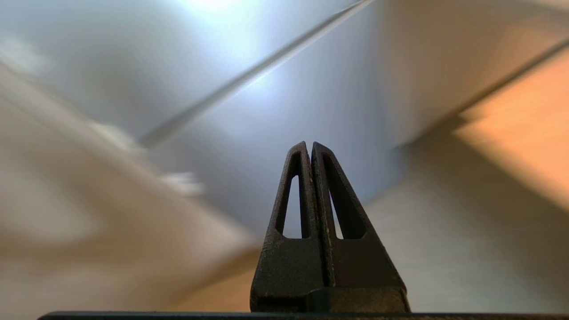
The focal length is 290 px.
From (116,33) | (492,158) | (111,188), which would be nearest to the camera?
(116,33)

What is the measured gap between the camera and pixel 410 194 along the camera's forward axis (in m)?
1.133

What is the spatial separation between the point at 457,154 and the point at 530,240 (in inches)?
15.09

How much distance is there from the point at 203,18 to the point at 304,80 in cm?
24.8

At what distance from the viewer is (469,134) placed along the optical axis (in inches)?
46.37

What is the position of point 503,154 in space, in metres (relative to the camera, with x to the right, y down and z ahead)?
(0.833, -0.014, 1.080)

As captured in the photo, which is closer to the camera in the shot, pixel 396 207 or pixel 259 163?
pixel 259 163

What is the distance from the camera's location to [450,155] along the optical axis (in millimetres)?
1157

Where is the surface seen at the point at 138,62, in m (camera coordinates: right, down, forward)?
(-0.263, -0.174, 0.519)

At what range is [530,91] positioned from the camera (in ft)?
3.862

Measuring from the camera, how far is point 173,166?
0.660m

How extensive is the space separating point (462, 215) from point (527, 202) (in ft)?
0.663

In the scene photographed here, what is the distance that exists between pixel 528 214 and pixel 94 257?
1.395m

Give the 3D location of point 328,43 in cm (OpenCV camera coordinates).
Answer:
(9.5, -24.6, 61.5)

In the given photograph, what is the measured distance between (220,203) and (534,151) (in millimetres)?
1133

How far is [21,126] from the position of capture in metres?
0.557

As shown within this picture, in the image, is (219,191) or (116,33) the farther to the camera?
(219,191)

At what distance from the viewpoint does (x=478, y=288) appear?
885 millimetres

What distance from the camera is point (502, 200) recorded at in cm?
99.7

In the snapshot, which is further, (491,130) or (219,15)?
(491,130)

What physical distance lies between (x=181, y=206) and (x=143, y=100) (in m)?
0.394

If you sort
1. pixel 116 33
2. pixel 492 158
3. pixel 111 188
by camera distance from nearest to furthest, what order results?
pixel 116 33 < pixel 111 188 < pixel 492 158

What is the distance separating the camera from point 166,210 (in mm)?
856
